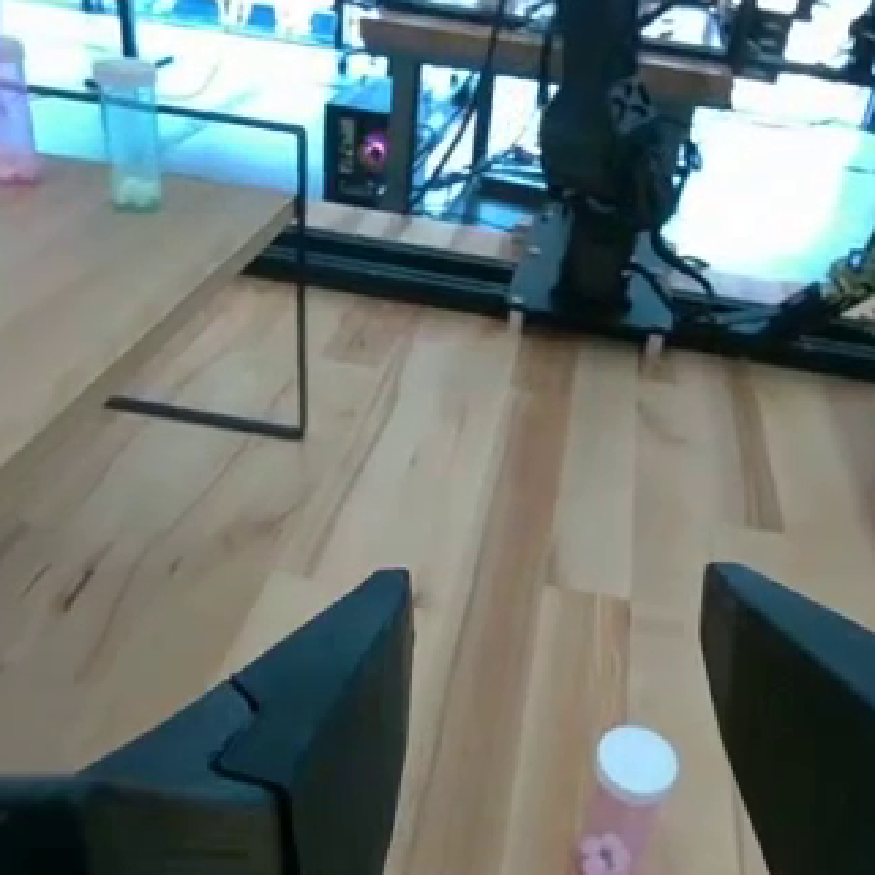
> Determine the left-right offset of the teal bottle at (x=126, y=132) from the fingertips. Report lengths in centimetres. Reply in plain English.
It's 16.7 centimetres to the left.
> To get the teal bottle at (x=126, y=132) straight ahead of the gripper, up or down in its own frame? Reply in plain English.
Go up.
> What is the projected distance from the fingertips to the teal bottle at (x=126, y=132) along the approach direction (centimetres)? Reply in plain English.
32.0 centimetres or so.
